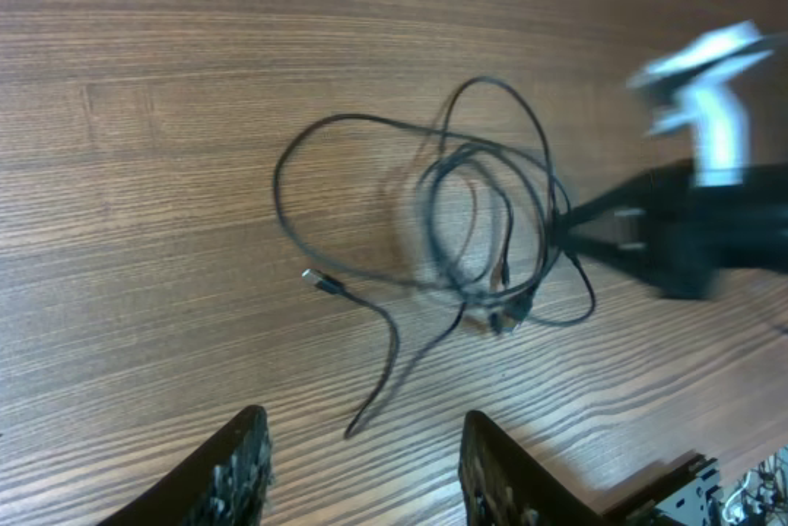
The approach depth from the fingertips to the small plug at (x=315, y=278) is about 247 mm.
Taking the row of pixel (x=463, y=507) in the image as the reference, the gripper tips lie above it.
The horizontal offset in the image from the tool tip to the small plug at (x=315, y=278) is 41 mm left.
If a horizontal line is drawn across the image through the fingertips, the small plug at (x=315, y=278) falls above it.
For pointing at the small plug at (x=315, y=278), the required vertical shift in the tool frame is down.
